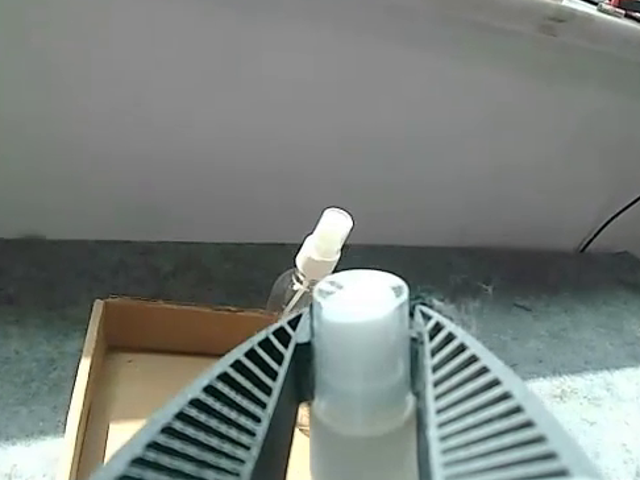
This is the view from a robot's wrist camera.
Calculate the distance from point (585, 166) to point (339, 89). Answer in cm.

31.8 centimetres

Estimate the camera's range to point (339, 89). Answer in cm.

48.1 centimetres

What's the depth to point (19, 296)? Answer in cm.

41.9 centimetres

